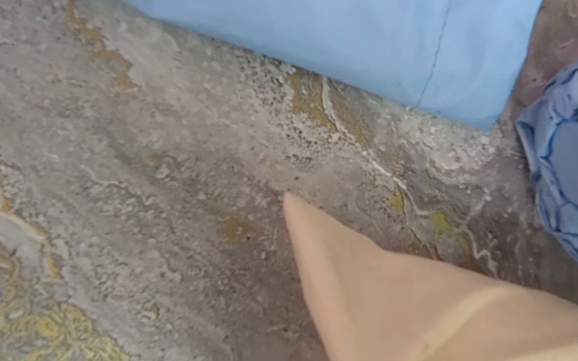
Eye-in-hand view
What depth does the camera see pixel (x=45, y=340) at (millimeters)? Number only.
135
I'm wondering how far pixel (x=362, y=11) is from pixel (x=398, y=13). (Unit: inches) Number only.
0.4
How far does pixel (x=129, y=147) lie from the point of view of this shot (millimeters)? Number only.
135
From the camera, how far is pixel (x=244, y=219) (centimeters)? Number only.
13.8
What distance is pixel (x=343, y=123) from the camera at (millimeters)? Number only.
140
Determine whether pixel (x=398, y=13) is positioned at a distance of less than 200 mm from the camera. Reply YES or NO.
YES
